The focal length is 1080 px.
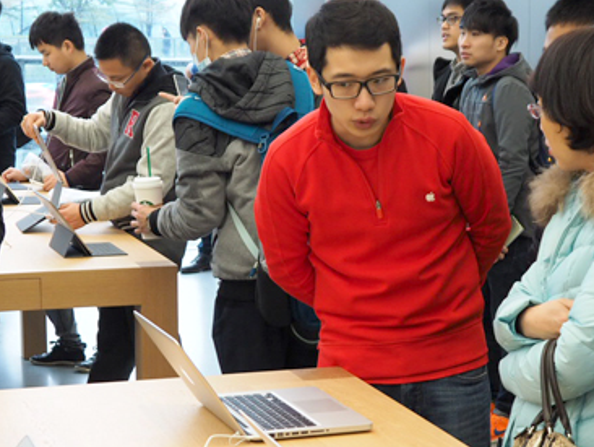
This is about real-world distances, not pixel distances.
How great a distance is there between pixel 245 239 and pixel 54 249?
112cm

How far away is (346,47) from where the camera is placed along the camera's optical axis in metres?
2.03

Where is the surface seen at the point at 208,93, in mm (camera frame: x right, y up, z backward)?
(-219, 322, -2710)

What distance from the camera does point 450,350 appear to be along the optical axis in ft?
7.08

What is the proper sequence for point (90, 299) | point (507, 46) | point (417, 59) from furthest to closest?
point (417, 59), point (507, 46), point (90, 299)

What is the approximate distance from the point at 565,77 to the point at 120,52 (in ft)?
7.51

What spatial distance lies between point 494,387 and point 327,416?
2476 millimetres

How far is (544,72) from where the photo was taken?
5.75ft

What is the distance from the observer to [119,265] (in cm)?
337

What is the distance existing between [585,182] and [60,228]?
227 centimetres

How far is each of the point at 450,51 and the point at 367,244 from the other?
135 inches

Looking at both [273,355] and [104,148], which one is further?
[104,148]

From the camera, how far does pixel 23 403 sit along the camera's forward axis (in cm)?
205

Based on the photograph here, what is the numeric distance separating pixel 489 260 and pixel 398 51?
0.52 meters

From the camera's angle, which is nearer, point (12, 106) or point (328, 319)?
point (328, 319)

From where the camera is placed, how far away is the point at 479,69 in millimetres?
4175

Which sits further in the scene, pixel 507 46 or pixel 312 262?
pixel 507 46

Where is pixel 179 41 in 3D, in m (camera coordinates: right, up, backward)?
(-0.95, 1.48, -8.91)

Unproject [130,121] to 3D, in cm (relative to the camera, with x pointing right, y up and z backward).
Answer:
(-58, 35, -381)

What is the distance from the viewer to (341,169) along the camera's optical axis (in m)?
2.13

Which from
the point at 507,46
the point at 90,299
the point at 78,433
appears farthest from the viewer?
the point at 507,46

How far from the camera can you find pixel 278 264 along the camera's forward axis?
2.25 metres

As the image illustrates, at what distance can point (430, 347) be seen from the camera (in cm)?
213
